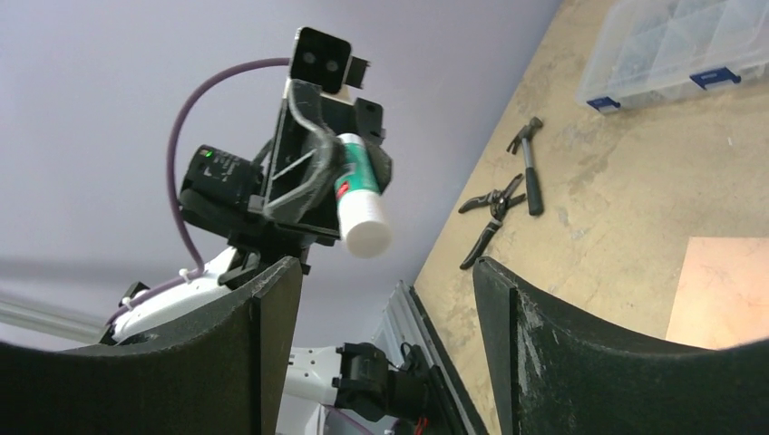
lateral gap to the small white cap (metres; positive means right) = -0.009
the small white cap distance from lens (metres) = 0.155
